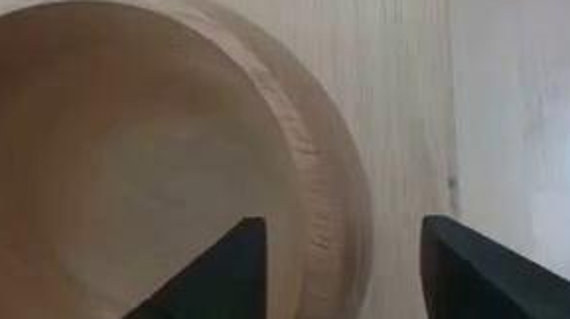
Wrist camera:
Q: I'd like the distance from the camera to pixel [206, 24]. I need it in mm. Leave out the unit.
A: 102
Q: farther from camera: the small tan wooden cup at [93, 197] or pixel [549, 30]?
A: pixel [549, 30]
Q: From the viewpoint of this shot, is pixel [137, 65] under 300 millimeters away? True or false?
A: true
Q: What's the as-the-crow-flies distance from pixel [206, 24] to pixel [71, 166], in mm? Leave out the unit.
A: 64
Q: Of pixel [425, 282] and pixel [71, 166], which has the smaller depth?
A: pixel [425, 282]
Q: Distance of pixel [160, 174] from the lens, in mm? Leave out the unit.
A: 152
Q: Range to pixel [144, 77], in mm? Leave out the unit.
A: 134
